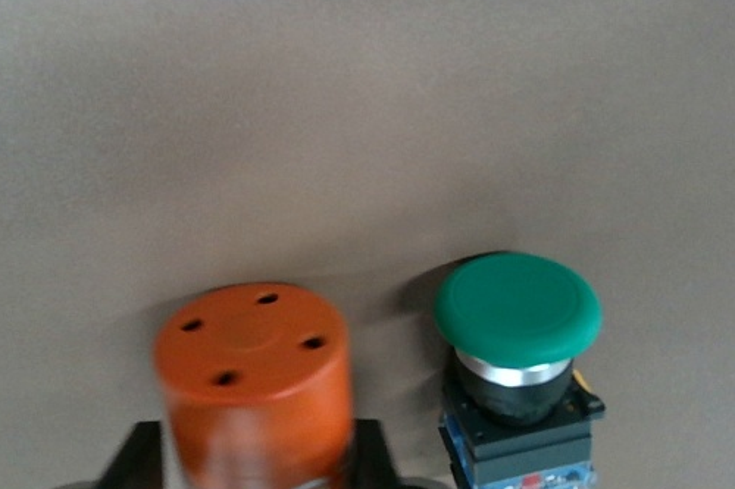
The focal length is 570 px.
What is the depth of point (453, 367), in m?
0.161
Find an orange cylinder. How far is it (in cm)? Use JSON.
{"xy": [252, 359], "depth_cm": 12.5}
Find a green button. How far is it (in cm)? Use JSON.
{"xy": [513, 309], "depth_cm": 13.6}
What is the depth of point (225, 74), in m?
0.125
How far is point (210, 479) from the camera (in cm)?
12.7
